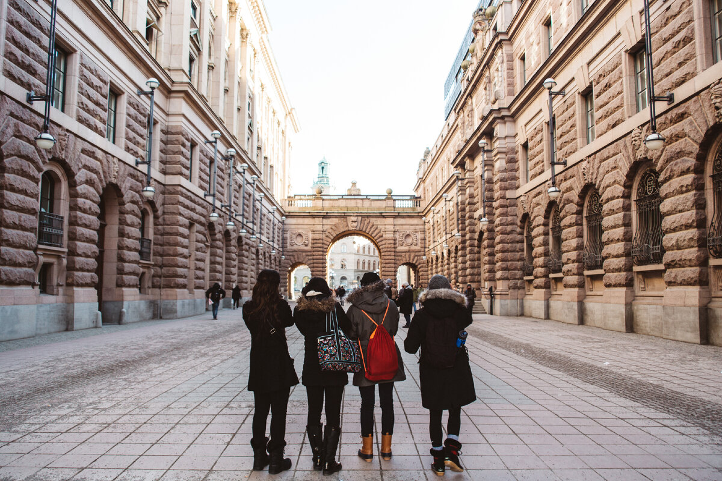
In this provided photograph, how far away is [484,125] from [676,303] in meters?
15.0

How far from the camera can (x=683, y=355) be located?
9188 millimetres

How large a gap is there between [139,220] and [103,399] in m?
12.7

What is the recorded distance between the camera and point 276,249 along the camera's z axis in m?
43.8

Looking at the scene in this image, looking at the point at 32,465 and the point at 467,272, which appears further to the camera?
the point at 467,272

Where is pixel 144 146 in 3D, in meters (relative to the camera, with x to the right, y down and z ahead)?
(-8.02, -3.49, 18.50)

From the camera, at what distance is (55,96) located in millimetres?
13250

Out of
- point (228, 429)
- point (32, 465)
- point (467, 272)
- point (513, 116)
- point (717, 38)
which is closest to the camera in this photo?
point (32, 465)

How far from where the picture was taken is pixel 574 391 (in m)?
6.82

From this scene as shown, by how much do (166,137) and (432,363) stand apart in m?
19.0

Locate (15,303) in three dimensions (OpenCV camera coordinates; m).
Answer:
(-7.60, 1.40, 11.00)

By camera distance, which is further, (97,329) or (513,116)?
(513,116)

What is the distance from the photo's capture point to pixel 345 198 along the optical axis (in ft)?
160

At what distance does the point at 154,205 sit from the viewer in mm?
19219

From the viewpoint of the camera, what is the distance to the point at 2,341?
10.6m

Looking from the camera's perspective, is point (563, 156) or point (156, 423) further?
point (563, 156)

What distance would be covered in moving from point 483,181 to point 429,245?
22.6 meters

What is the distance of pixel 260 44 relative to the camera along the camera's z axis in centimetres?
3772

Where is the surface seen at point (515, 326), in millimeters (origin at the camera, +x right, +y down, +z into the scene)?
(5236, 2909, 16938)

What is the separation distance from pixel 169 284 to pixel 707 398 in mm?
18053

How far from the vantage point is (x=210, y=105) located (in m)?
26.1

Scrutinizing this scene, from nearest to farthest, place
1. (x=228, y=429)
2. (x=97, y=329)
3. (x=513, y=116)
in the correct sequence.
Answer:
(x=228, y=429) → (x=97, y=329) → (x=513, y=116)

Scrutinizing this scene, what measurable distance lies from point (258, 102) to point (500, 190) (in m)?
22.1
